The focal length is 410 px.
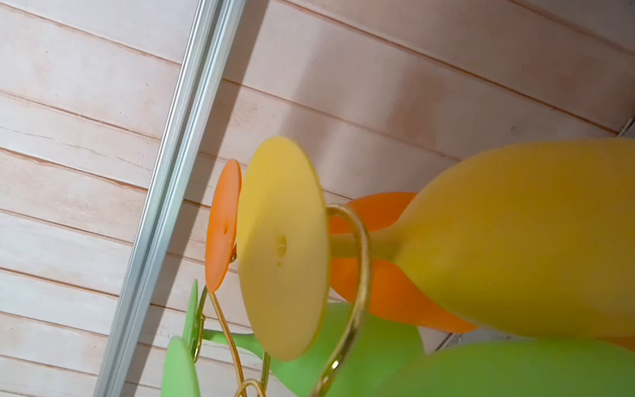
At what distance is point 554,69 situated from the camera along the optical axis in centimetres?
42.1

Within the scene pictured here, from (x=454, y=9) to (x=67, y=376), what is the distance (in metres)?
0.566

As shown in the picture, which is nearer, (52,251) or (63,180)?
(63,180)

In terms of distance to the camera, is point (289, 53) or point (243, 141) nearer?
point (289, 53)

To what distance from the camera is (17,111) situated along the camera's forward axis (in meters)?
0.302

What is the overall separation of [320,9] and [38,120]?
0.835 feet

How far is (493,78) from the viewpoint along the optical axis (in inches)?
16.24

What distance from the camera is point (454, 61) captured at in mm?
395

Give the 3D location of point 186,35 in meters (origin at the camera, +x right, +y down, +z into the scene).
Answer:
(-0.106, -0.123, 0.316)

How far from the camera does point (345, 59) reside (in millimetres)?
367

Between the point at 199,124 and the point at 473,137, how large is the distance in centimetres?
26.2

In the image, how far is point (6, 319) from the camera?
0.398 metres

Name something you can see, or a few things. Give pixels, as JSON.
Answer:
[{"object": "yellow glass", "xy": [558, 242]}]

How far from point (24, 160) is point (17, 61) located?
0.283ft

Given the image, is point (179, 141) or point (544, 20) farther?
point (544, 20)

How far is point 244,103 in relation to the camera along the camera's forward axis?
35.9 cm

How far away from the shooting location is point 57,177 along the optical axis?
0.339 m

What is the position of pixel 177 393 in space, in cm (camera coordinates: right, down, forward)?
(-4.1, 5.4, 11.1)
